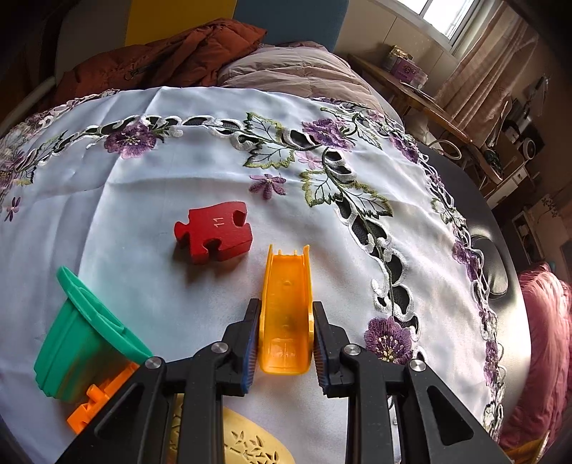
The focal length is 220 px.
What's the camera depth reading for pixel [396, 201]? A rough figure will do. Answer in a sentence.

The picture puts pixel [396, 201] at a depth of 203 mm.

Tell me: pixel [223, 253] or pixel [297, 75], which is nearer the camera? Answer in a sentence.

Out of pixel [223, 253] and pixel [297, 75], closest to the camera is pixel [223, 253].

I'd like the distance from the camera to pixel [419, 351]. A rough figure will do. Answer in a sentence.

The depth of pixel [419, 351] is 132 mm.

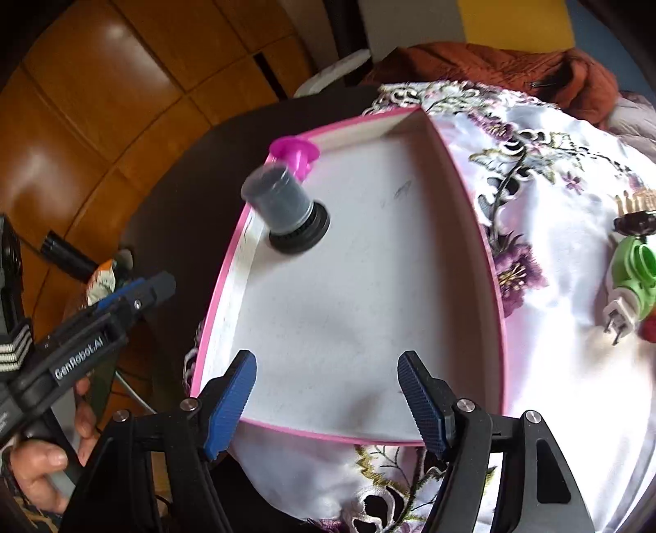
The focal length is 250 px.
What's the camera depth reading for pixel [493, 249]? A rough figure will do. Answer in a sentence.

The picture puts pixel [493, 249] at a depth of 154 mm.

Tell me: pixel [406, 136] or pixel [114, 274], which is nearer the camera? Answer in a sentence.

Out of pixel [406, 136] and pixel [114, 274], closest to the camera is pixel [406, 136].

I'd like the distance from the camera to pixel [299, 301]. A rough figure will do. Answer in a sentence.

The depth of pixel [299, 301] is 187 mm.

